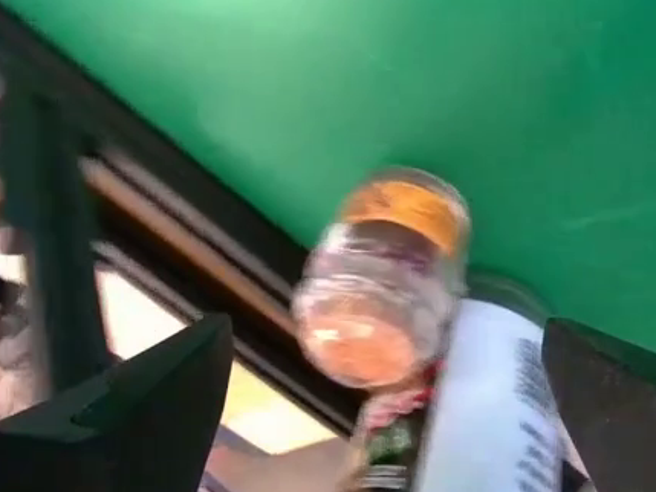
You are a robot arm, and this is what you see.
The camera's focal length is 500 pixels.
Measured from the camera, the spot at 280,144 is 17.4 centimeters away.
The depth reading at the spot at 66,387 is 14.0 centimeters.
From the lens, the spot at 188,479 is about 8.3 centimeters away.
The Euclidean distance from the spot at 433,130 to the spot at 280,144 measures 5.3 centimeters.
